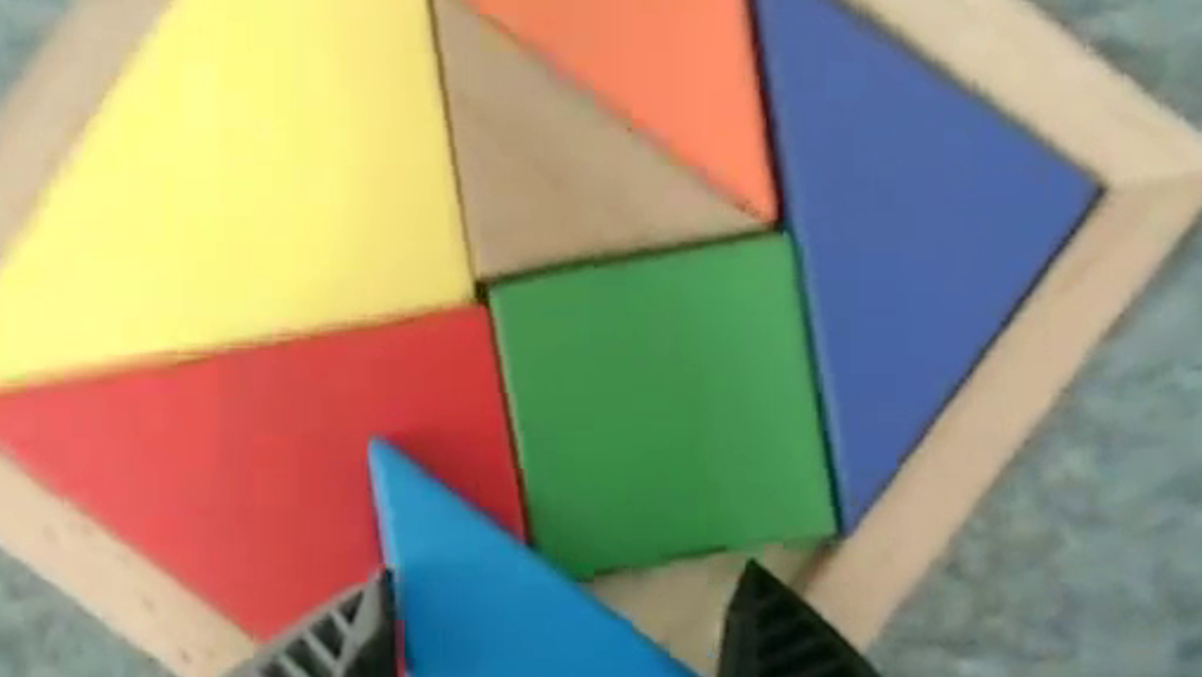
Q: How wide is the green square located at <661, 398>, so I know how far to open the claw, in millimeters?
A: Around 34 mm.
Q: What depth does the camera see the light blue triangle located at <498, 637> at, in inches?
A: Around 4.7 in.
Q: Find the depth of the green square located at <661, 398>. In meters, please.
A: Around 0.121 m.
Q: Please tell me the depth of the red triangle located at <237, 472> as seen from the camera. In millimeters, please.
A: Around 124 mm.
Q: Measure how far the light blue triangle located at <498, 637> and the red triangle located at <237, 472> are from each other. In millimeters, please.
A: Around 36 mm.
